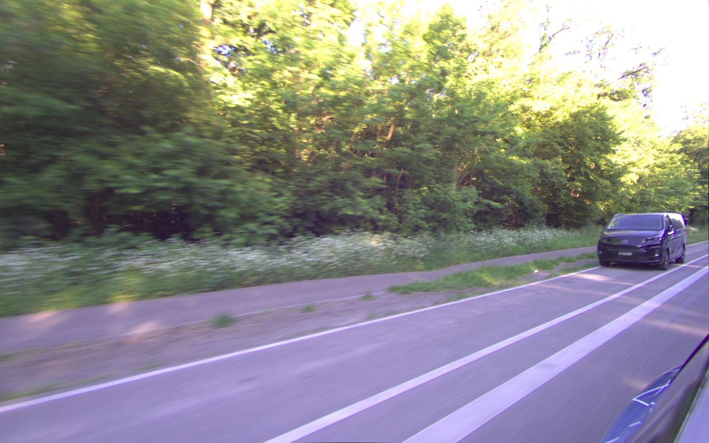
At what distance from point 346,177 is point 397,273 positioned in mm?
4225

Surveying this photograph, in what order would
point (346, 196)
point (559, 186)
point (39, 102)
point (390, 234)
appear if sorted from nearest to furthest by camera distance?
point (39, 102) < point (346, 196) < point (390, 234) < point (559, 186)

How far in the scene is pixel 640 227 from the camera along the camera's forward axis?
12.4 m

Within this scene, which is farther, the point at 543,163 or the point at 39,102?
the point at 543,163

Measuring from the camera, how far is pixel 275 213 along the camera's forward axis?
11.9 metres

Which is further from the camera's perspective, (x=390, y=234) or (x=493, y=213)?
(x=493, y=213)

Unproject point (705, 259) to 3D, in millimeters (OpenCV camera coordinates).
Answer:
(13983, 1608, 14418)

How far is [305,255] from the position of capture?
1031 centimetres

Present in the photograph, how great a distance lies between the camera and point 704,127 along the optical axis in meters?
58.0

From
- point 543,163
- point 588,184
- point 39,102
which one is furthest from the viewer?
point 588,184

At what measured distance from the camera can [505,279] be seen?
10.3m

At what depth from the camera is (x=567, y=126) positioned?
2465cm

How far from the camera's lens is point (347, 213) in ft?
45.1

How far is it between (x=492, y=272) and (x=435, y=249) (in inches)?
128

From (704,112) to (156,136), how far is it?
81828 millimetres

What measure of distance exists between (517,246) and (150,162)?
1552 centimetres

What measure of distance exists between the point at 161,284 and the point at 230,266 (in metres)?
1.49

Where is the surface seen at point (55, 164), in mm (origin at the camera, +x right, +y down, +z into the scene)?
(-6002, -1042, 7490)

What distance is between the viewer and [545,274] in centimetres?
1164

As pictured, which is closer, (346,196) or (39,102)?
(39,102)

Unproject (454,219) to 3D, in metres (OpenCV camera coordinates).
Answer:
(5.44, 0.09, 19.00)

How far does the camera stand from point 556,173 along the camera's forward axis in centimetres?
2773

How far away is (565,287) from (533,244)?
10.8 m
